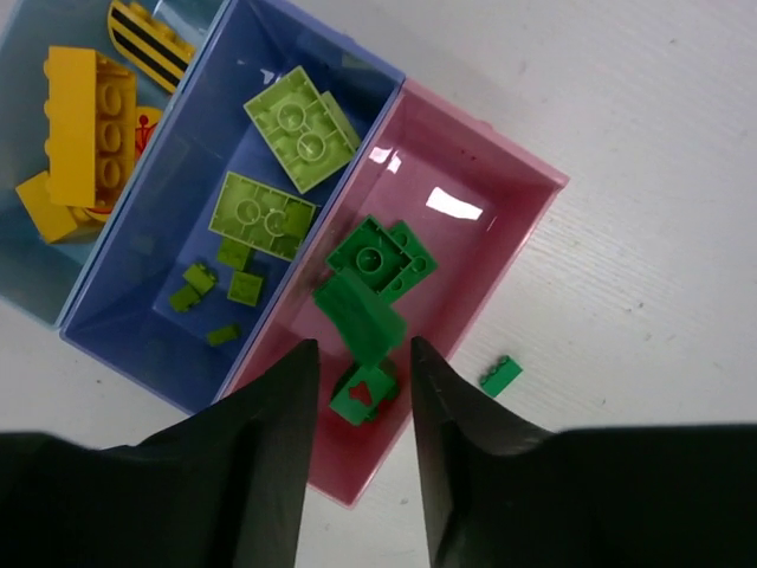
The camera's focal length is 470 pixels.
[request] If you want to line up with the pink bin at (x=438, y=172), is it a left or a right move? Use a full sentence.
[reply] To bring the tool in line with the pink bin at (x=438, y=172), nudge it right.
[request] Along the approach direction, how far is the periwinkle bin at (x=122, y=320) past the fingertips? Use a full sentence.
[reply] The along-axis distance from the fingertips to the periwinkle bin at (x=122, y=320) works out to 2.3 inches.
[request] How far forward is the pink bin at (x=438, y=172), measured from the fingertips along where the gripper points? Use a full sentence.
[reply] The fingertips would draw level with the pink bin at (x=438, y=172) after a forward move of 5.0 inches.
[request] What's the horizontal offset of the periwinkle bin at (x=122, y=320) from the tool tip in this view? Use a full sentence.
[reply] Laterally, the periwinkle bin at (x=122, y=320) lies away from the gripper tips by 4.9 inches to the left.
